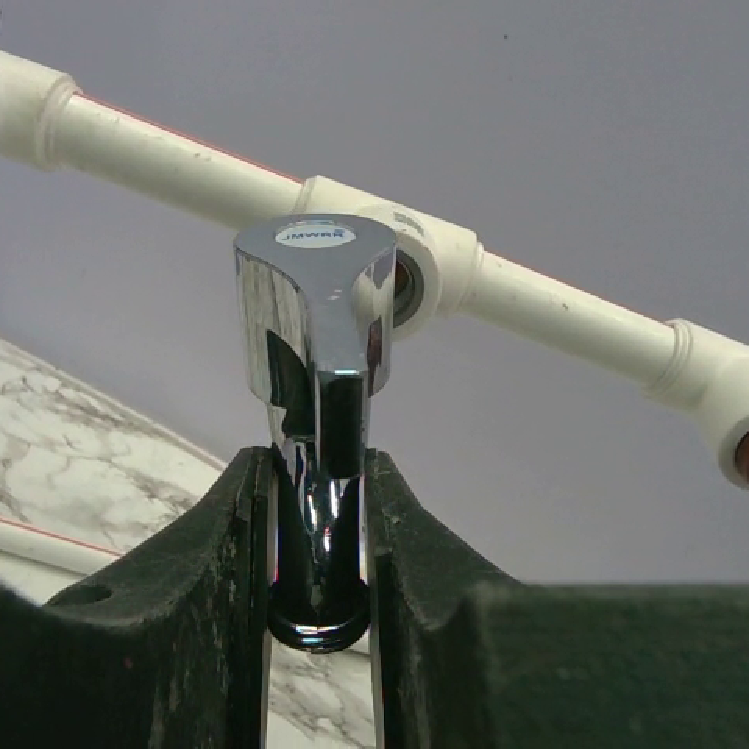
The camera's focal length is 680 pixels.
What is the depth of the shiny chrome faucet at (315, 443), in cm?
12.4
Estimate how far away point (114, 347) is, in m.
0.784
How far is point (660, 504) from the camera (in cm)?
60.5
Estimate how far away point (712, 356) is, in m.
0.242
